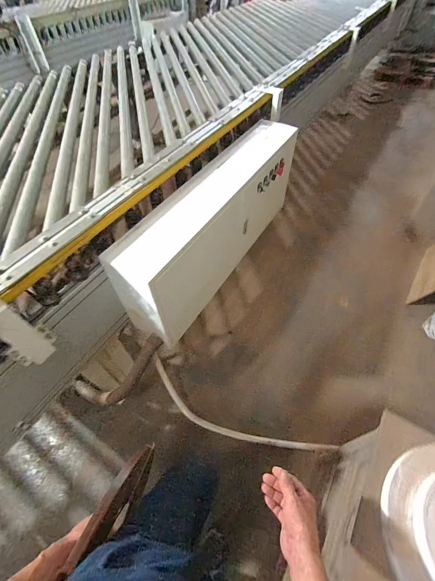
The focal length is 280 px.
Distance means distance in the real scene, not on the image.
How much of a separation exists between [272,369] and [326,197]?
1589mm

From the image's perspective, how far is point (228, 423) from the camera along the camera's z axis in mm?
1468

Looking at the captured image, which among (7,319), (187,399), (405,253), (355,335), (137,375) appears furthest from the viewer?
(405,253)

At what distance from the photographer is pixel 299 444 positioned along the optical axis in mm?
1324

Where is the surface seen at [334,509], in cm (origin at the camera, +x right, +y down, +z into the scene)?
(34.8, 64.8, 82.5)

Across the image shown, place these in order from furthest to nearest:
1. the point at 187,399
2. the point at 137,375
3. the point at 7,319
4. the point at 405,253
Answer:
the point at 405,253
the point at 187,399
the point at 137,375
the point at 7,319

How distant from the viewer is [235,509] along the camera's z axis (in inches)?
50.14

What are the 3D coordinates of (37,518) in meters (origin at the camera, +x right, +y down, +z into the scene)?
(-0.787, 0.996, 1.219)

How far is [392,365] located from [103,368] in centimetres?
151.8

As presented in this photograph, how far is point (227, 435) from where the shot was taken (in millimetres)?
1407

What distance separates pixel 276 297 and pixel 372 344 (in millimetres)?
629

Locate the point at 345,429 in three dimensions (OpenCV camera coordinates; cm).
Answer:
(61.1, 66.4, 132.8)

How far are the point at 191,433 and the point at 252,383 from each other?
0.408m

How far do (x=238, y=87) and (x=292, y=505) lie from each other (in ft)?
7.162

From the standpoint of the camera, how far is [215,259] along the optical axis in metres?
1.200

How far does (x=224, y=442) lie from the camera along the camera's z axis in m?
1.400

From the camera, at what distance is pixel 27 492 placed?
125.7 cm

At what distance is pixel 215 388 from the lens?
156.3 centimetres

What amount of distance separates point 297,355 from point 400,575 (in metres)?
1.117

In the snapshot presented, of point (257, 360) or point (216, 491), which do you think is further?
point (257, 360)

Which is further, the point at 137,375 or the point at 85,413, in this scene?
the point at 85,413

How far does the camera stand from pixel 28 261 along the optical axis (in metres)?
0.762

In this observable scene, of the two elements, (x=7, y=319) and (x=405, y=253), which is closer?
(x=7, y=319)
